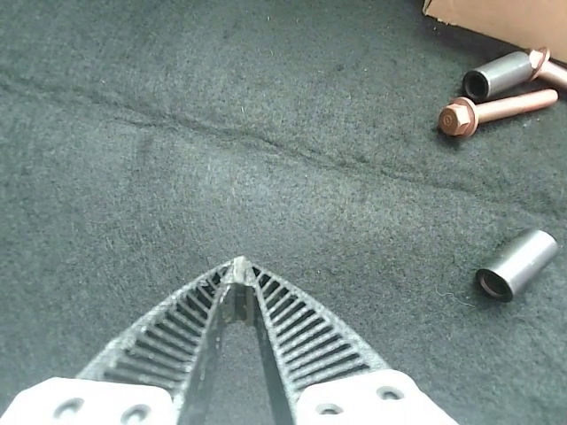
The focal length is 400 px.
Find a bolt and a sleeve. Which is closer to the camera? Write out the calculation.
Bolt: pixel (487, 112), depth: about 20.3 cm
Sleeve: pixel (516, 266), depth: about 16.6 cm
Comparison: 16.6 < 20.3
Closer: sleeve
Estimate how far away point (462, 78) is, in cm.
22.3
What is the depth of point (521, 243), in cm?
17.3
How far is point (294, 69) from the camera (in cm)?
21.3
